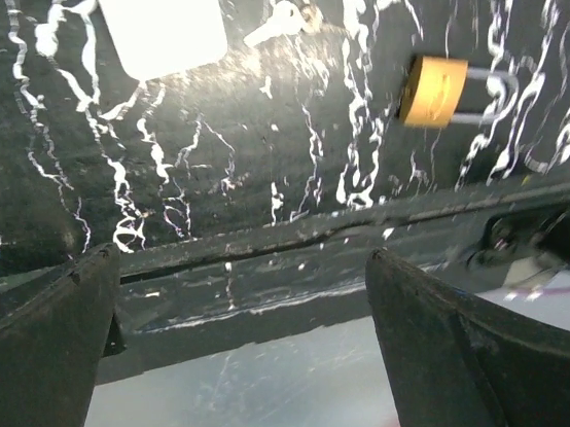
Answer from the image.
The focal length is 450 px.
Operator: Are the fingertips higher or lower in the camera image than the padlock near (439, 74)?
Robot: lower
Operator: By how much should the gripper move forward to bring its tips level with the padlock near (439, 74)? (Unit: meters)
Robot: 0.232 meters
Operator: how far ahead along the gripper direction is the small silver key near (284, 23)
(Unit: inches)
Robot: 9.0 inches
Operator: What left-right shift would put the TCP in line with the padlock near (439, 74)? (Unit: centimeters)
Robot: right by 16.0 centimeters
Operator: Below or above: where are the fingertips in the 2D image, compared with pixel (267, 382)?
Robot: above
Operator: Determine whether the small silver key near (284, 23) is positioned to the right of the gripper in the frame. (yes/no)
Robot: yes
